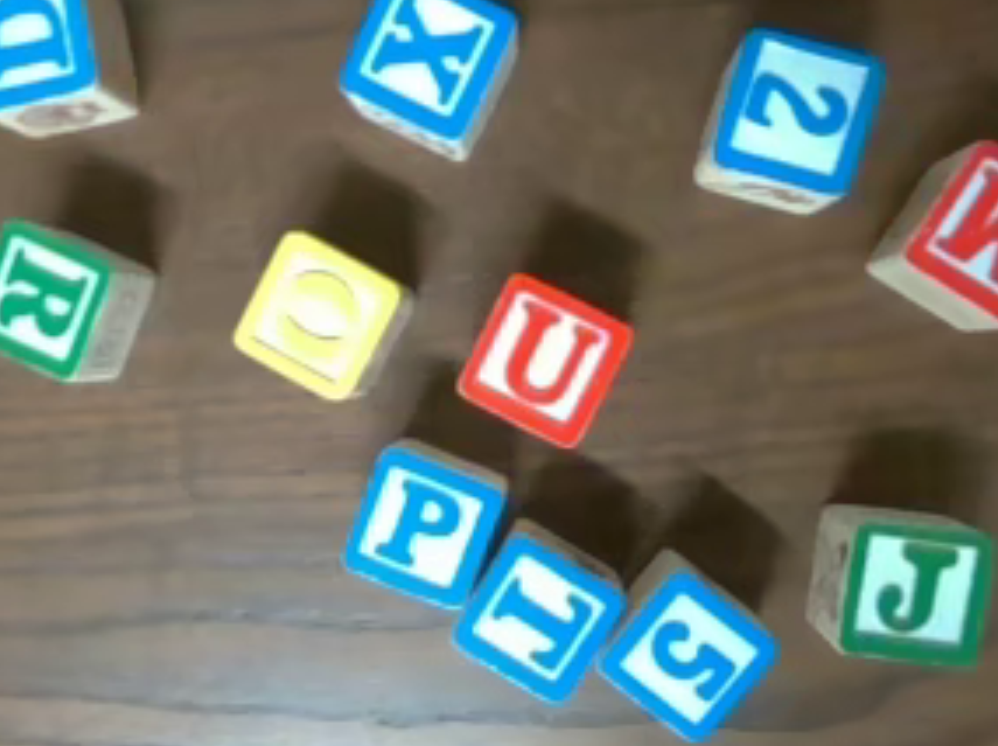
**Looking at this image, is the yellow block at (327, 313) placed to the right or the left of the blue block at (537, 621)?**
Left

**Compared with the blue block at (537, 621), is the green cube at (61, 299) down or up in the picture?**
Up

**To get to the green cube at (61, 299), must the yellow block at (327, 313) move right or left in the picture?**
Left

**For grasp planning: is the width of the yellow block at (327, 313) more than 2 centimetres? Answer yes or no.**
Yes

**With the gripper camera view in mind, would the blue block at (537, 621) be narrower than 4.6 centimetres? Answer yes or no.**
Yes

**In the photo, compared with the yellow block at (327, 313), is the blue block at (537, 621) down or up?**
Down

